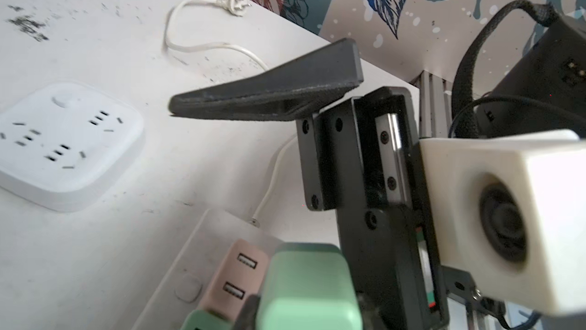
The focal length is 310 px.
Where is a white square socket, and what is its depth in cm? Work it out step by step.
Pixel: (57, 145)
Opposite edges: (18, 101), (107, 189)
Span in the image = sqrt((107 - 18)**2 + (189 - 101)**2) = 125 px
Actual span ~ 10.0 cm
Distance from the camera = focal length * actual span / span in the image = 310 * 10.0 / 125 = 24.8 cm
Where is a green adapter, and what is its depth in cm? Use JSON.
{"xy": [309, 324], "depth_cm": 7.2}
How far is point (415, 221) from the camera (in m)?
0.132
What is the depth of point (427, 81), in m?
0.598
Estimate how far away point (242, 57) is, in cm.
44.7
